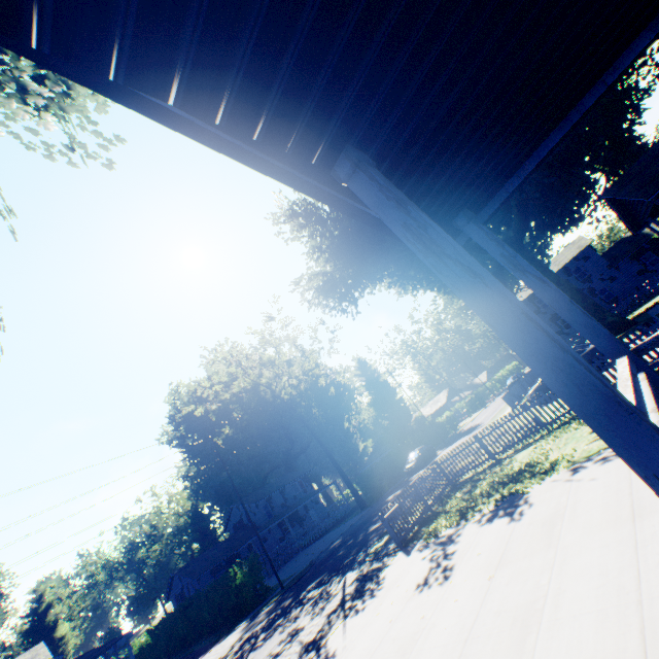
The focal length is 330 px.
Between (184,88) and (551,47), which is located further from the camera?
(551,47)

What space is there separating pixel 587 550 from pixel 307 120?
6637 mm

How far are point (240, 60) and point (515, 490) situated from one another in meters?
10.7

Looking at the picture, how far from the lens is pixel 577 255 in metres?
38.8

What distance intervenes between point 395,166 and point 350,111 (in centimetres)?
81

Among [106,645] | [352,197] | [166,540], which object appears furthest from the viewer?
[166,540]

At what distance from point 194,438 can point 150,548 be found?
38.3 metres

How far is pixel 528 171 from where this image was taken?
4258 mm

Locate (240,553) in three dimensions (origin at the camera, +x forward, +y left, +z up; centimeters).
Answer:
(4072, 1101, -2768)

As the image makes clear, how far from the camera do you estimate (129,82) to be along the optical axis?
1454 mm

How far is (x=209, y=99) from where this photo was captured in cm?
168

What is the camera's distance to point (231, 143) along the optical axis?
3090mm

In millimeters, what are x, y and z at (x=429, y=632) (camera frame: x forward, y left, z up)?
(5668, -1727, -5216)

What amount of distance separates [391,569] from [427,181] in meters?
11.2

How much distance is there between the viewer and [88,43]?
129cm

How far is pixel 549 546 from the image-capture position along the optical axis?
561 cm

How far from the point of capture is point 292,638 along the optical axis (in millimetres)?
10336

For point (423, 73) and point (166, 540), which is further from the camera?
point (166, 540)

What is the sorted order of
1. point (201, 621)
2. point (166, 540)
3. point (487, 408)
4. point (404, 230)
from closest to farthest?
point (404, 230)
point (201, 621)
point (487, 408)
point (166, 540)

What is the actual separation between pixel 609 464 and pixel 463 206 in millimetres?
6490

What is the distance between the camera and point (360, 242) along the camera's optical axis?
1094 inches

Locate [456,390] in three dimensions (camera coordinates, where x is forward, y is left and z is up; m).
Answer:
(72.50, -27.98, -13.48)

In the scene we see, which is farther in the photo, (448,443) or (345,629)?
(448,443)
